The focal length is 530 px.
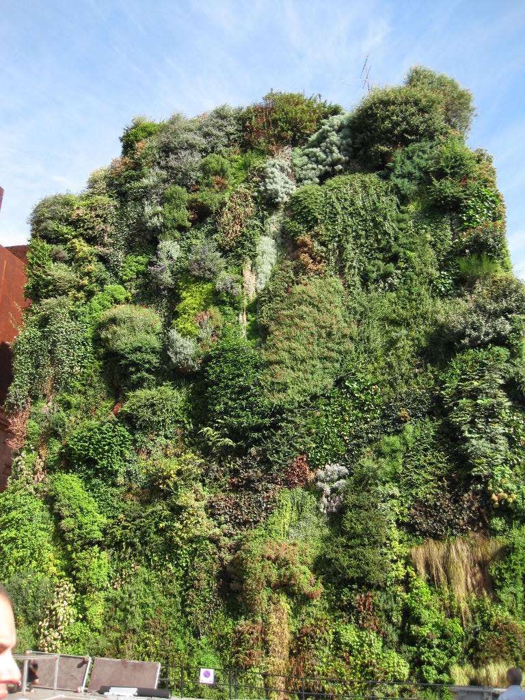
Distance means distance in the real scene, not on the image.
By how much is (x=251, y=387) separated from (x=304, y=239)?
411 cm

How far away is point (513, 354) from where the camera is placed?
1069 centimetres

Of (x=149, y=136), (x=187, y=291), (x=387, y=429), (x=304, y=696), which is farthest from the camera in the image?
(x=149, y=136)

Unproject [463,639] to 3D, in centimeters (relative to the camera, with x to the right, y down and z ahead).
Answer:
(332, 479, 872)

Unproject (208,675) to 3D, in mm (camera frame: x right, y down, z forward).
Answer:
(-862, 5221, 8469)

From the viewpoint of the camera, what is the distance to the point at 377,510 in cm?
1003

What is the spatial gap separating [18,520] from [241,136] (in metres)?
12.8

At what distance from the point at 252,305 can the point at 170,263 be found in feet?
9.20

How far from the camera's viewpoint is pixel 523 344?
10672mm

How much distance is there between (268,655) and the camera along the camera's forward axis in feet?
30.2

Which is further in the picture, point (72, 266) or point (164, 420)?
point (72, 266)

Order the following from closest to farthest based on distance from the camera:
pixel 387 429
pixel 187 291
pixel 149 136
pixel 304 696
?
pixel 304 696 < pixel 387 429 < pixel 187 291 < pixel 149 136

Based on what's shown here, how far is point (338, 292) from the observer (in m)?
12.7

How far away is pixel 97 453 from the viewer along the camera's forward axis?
12258 mm

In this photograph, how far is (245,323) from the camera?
44.7 feet

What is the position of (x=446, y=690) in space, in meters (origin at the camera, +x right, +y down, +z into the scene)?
(2.95, 5.45, 8.45)

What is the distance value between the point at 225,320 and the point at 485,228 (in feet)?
21.6

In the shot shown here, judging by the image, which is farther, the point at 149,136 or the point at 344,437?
the point at 149,136

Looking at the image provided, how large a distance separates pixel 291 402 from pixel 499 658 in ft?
19.1

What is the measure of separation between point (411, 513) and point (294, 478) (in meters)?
2.40

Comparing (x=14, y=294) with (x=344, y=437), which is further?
(x=14, y=294)

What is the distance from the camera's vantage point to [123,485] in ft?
39.7

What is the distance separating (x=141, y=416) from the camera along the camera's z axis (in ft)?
41.3
